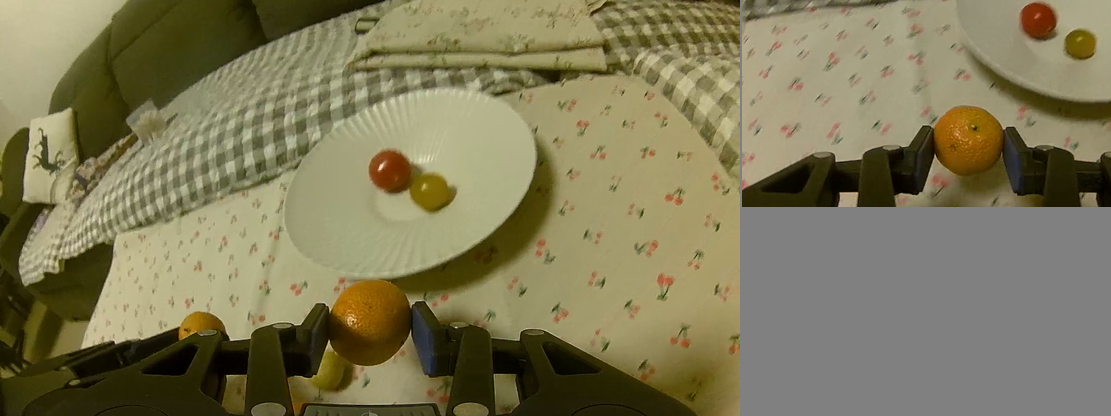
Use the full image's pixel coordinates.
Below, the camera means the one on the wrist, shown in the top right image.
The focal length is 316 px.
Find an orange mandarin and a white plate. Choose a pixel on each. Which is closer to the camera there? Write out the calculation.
Orange mandarin: at (968, 140), depth ≈ 14.1 cm
White plate: at (1007, 71), depth ≈ 23.1 cm
Comparison: 14.1 < 23.1
Closer: orange mandarin
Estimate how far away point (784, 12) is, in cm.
30.6
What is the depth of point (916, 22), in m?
0.315
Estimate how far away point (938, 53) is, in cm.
29.1
